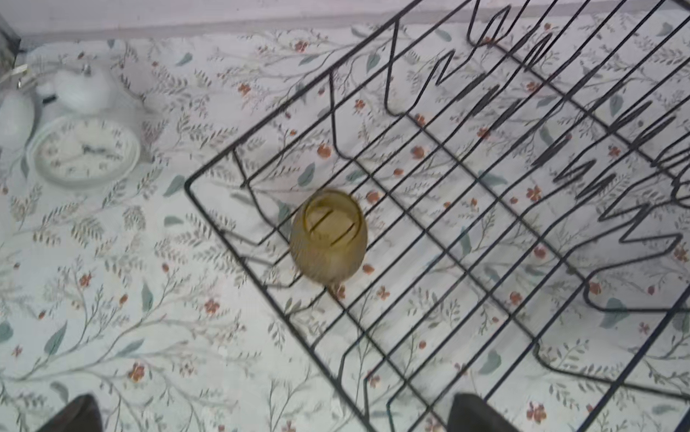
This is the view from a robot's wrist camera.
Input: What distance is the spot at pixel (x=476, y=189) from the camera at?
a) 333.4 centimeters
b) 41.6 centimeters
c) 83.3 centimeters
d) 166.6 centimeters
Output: b
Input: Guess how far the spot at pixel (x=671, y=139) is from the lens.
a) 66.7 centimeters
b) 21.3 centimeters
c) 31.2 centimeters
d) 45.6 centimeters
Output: d
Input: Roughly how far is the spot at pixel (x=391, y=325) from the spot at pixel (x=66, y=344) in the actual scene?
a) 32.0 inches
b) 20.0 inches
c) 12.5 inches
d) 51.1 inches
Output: c
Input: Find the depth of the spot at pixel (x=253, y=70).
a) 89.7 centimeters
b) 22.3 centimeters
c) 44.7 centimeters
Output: c
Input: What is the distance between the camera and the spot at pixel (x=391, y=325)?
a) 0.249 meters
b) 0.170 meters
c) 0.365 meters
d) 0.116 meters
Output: c
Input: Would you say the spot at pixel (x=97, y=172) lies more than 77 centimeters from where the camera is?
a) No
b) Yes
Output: a
